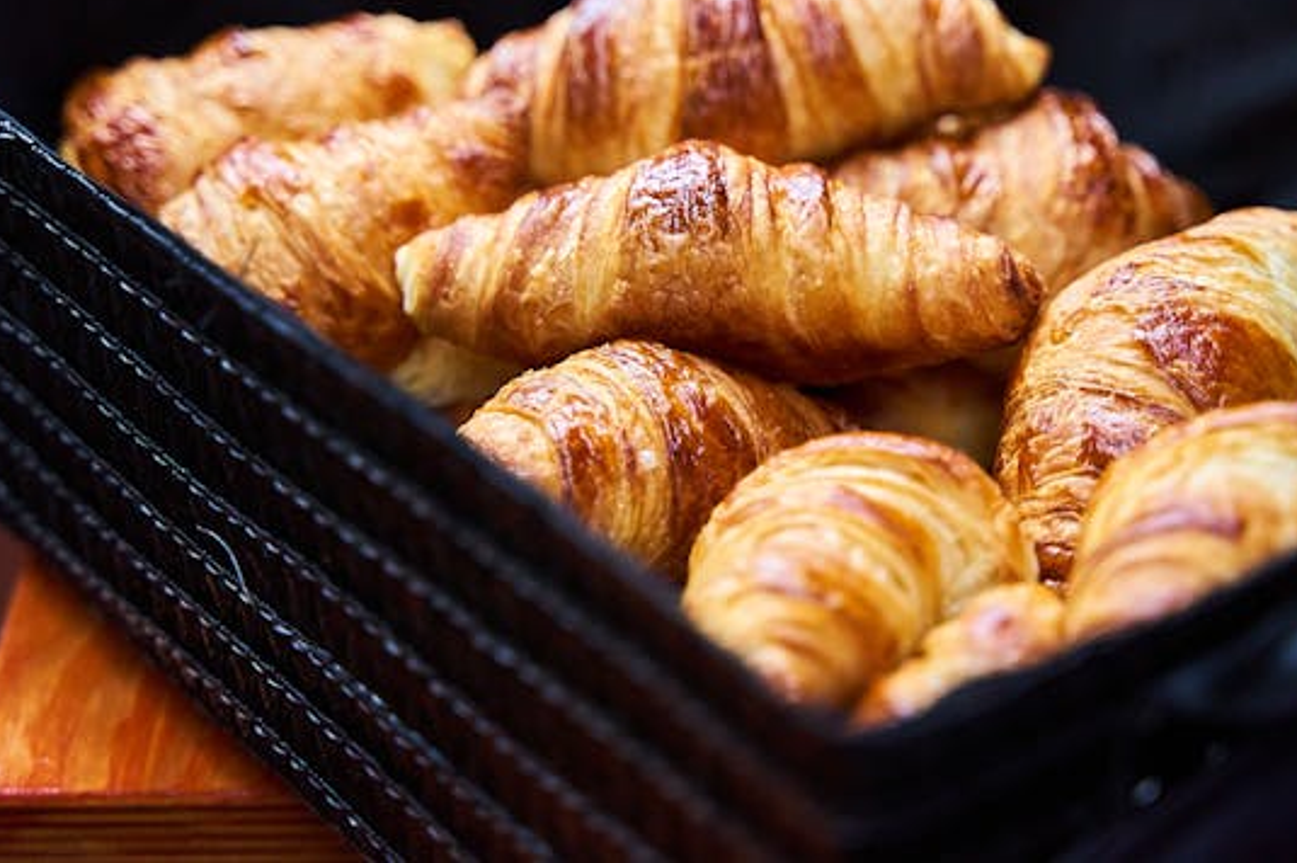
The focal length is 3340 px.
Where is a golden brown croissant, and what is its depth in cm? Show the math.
Position in the image: (718, 272)
Edges: (398, 258), (1038, 282)
Size in the image = √((1038 − 398)² + (282 − 258)²) = 640 px
True size ≈ 11.5 cm
Depth = focal length × true size ÷ size in the image = 3340 × 11.5 ÷ 640 = 60.0 cm
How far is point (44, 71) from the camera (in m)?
0.709
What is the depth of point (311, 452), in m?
0.525
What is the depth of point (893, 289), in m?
0.598
